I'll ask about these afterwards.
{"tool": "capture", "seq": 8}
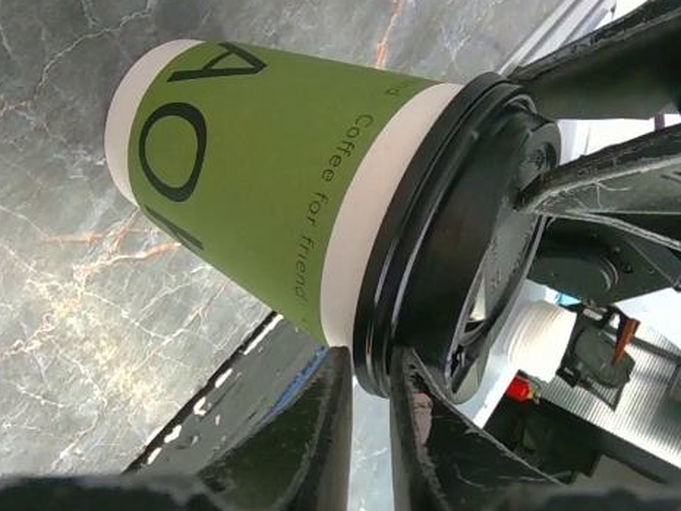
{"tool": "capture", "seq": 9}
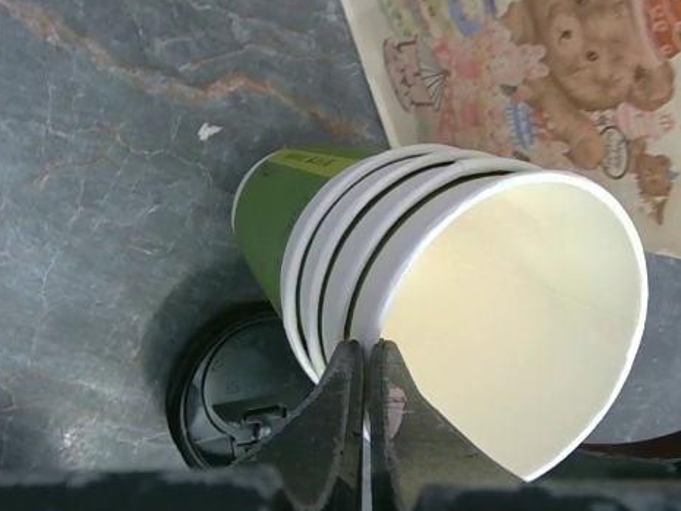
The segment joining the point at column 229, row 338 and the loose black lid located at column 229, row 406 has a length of 35 mm.
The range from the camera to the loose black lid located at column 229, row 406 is 306 mm.
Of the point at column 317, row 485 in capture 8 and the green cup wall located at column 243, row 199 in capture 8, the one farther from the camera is the green cup wall located at column 243, row 199 in capture 8.
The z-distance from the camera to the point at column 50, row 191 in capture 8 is 191 mm.
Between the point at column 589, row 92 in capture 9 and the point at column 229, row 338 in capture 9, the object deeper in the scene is the point at column 229, row 338 in capture 9.
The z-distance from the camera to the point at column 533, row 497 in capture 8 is 32 mm.
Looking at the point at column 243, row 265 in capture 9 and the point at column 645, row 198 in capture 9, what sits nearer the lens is the point at column 645, row 198 in capture 9.
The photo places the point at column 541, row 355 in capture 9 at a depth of 191 mm.
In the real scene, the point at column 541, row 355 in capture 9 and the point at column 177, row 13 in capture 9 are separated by 208 mm, point to point.
